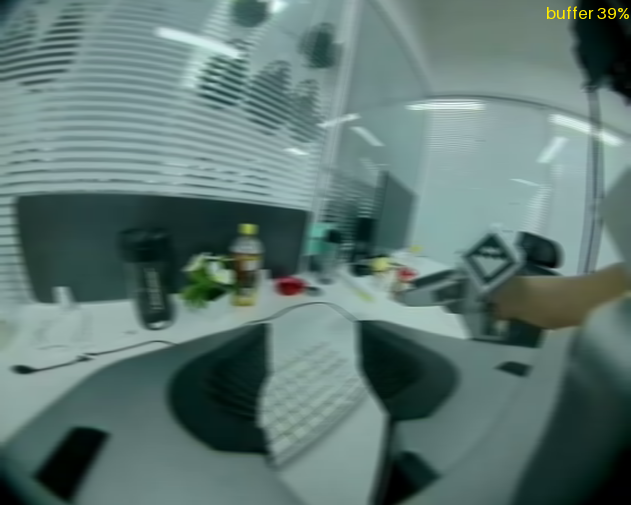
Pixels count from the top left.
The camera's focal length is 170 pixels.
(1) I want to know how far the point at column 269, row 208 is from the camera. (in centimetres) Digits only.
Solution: 45.6
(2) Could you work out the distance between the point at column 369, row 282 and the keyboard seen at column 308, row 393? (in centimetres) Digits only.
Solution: 47.6
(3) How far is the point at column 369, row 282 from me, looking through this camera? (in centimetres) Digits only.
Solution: 63.5
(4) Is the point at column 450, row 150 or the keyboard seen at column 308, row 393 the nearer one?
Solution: keyboard seen at column 308, row 393
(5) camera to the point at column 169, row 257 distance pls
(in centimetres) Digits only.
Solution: 25.5
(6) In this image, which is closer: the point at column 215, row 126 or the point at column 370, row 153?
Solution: point at column 215, row 126
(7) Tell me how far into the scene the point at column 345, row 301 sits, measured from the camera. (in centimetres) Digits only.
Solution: 53.9
